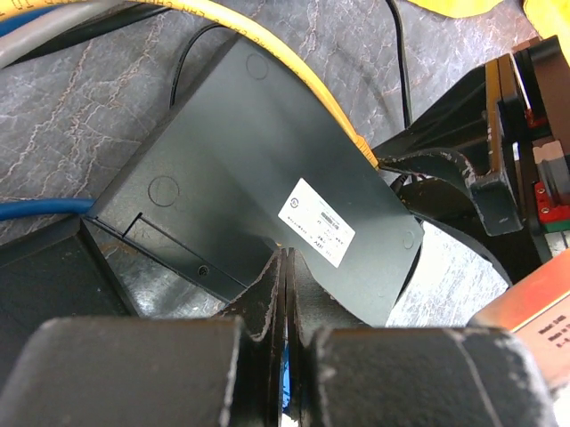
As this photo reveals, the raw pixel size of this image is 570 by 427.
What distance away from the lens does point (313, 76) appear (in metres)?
0.154

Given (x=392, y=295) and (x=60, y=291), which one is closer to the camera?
(x=60, y=291)

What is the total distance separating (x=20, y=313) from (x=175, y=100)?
10.0cm

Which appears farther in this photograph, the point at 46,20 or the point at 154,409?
the point at 46,20

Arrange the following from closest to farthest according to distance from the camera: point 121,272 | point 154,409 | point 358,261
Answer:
point 154,409 < point 121,272 < point 358,261

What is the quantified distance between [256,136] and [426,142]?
91 millimetres

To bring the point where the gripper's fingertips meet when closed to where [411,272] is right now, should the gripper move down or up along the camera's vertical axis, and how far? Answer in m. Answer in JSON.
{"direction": "down", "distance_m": 0.024}

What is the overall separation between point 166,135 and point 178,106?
0.56 inches

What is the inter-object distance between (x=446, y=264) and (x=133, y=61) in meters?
0.263

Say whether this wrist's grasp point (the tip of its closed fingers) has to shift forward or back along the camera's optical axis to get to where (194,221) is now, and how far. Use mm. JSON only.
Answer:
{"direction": "back", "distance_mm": 21}

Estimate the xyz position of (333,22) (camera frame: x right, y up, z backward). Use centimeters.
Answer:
(2.4, 10.6, -19.1)

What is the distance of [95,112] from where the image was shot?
139mm

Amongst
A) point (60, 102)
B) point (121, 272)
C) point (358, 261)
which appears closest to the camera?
point (60, 102)

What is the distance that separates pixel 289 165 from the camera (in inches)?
5.98

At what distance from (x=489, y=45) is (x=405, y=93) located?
0.106 metres

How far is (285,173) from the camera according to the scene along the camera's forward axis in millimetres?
151

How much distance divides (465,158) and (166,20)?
0.133 m

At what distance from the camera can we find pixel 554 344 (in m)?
0.077

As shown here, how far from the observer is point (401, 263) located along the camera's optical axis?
0.677 feet

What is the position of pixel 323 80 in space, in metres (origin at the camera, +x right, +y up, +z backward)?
(0.019, 0.075, -0.194)

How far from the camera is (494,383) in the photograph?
0.099 ft

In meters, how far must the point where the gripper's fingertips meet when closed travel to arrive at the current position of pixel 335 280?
0.038

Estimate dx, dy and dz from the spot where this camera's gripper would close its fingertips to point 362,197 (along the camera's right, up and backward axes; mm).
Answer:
(39, 27, -32)

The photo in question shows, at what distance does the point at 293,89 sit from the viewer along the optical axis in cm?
15.1

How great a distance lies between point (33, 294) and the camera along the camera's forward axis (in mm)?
107

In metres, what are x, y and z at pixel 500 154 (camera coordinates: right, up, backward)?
(0.067, 0.019, -0.110)

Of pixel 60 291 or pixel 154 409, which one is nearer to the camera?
pixel 154 409
